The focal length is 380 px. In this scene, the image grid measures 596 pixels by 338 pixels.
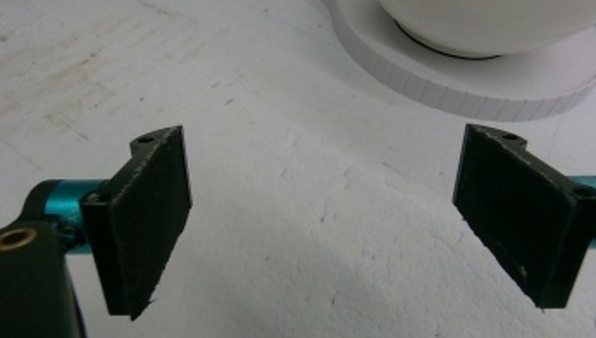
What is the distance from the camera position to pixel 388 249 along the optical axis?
0.148 meters

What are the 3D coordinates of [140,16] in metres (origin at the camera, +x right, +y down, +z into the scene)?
(-0.098, -0.095, 0.231)

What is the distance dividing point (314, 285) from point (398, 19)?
0.143m

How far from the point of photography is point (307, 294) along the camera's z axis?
0.135 m

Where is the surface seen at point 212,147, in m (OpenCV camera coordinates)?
(-0.039, -0.010, 0.172)

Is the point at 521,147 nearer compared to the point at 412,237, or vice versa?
the point at 521,147

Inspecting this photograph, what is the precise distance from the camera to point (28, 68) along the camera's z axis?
7.75 inches

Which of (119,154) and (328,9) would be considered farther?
(328,9)

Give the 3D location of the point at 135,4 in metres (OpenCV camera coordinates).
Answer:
(-0.105, -0.106, 0.239)

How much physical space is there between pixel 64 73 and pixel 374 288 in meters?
0.189

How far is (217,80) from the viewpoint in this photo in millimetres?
200

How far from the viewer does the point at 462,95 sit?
191mm

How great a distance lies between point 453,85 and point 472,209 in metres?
0.108

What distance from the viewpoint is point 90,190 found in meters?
0.080

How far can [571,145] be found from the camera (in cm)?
19.0

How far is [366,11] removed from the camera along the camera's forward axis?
22.5 centimetres

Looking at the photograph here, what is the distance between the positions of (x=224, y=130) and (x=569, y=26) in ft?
0.527

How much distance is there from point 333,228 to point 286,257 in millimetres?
23

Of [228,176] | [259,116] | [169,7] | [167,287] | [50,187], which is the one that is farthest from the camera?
[169,7]

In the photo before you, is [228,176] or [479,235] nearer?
[479,235]

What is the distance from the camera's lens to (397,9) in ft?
0.617

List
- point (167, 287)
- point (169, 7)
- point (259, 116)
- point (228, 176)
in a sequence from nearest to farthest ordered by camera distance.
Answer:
point (167, 287) → point (228, 176) → point (259, 116) → point (169, 7)

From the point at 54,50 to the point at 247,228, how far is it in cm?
15.8
